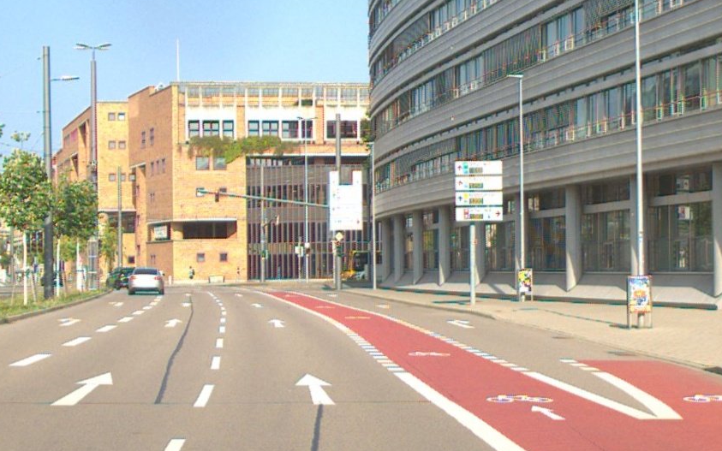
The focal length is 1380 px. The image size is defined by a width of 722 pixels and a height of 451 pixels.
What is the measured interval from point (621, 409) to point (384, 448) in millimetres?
4377

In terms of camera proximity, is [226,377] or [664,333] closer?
[226,377]

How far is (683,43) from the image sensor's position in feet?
139

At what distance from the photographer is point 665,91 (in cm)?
4594

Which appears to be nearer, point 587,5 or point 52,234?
point 587,5

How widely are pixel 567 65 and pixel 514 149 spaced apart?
6510mm

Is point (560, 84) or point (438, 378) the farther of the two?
point (560, 84)

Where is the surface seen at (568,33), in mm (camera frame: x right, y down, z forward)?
(7810, -6889, 51969)

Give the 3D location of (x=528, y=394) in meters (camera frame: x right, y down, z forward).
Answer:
(2.12, 2.03, 17.36)

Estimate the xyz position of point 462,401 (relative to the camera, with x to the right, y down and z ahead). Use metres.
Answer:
(1.21, 2.00, 16.35)

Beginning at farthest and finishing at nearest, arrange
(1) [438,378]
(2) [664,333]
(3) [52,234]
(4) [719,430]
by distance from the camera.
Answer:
(3) [52,234], (2) [664,333], (1) [438,378], (4) [719,430]

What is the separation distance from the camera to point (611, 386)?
18620mm

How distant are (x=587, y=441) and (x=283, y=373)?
9010 mm

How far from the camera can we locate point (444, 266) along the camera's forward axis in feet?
231

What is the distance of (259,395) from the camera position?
17151 mm

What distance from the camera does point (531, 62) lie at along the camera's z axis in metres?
55.7

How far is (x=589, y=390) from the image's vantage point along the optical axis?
17.9 m

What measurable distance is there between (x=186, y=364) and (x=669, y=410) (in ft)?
31.5

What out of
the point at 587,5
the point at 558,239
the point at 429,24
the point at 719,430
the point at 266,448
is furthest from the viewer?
the point at 429,24

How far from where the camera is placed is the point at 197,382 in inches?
756

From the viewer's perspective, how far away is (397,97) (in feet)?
258

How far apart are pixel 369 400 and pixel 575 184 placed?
123ft

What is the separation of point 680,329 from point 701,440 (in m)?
20.0
